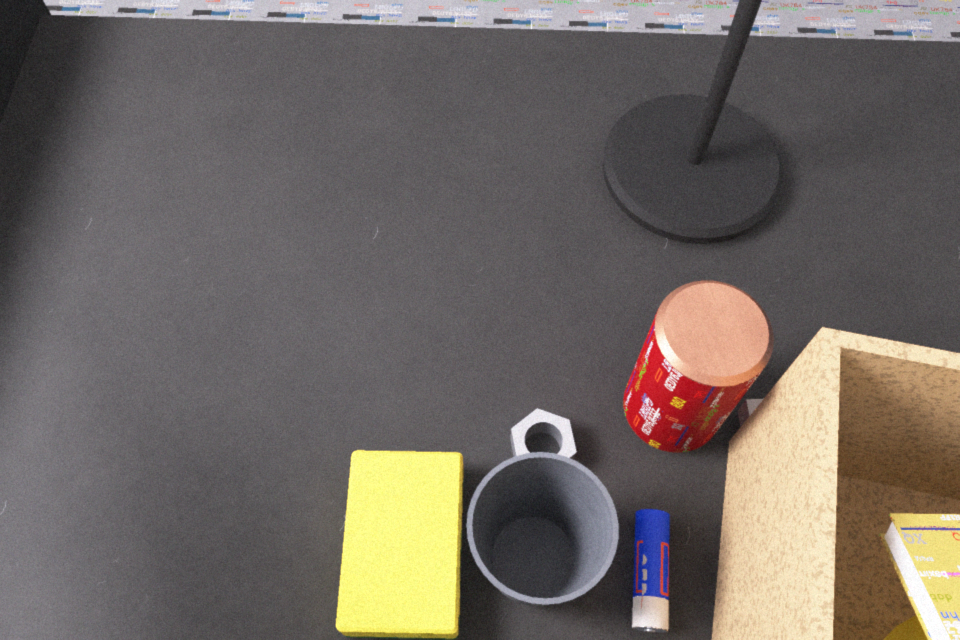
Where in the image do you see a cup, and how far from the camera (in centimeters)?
(542, 528), 53.0 centimeters

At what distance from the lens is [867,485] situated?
544mm

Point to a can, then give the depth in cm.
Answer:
[696, 364], 45.3 cm

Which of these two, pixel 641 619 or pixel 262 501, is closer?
pixel 641 619

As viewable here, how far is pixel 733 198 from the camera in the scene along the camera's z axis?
2.065 ft

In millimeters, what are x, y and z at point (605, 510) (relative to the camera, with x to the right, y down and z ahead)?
(69, 104, 457)

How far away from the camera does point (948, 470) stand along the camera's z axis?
503 mm

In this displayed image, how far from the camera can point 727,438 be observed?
56.2cm

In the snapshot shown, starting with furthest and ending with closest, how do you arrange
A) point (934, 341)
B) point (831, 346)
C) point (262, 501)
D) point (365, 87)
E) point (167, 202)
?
point (365, 87) > point (167, 202) > point (934, 341) > point (262, 501) > point (831, 346)

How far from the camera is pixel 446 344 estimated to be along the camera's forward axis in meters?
0.593

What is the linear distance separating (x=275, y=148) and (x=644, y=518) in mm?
404

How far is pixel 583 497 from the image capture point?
47.9 cm

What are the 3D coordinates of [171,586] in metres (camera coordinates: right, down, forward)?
(-0.191, 0.165, 0.517)

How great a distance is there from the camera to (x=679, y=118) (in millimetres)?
665

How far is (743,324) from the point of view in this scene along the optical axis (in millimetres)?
464

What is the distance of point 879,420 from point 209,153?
52.1cm

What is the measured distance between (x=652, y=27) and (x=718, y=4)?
0.588 ft

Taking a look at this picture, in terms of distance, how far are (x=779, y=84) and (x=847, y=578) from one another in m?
0.406

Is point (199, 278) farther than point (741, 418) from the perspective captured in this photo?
Yes
